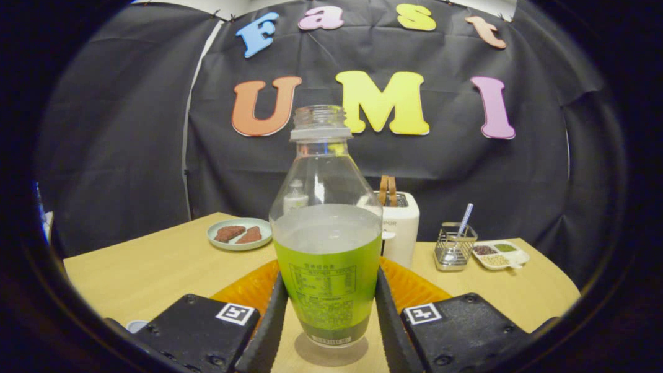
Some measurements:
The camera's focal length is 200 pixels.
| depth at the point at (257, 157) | 29 inches |
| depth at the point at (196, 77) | 29 inches |
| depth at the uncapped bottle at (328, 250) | 4 inches |
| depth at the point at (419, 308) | 3 inches |
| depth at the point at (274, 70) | 27 inches |
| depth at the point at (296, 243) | 4 inches |
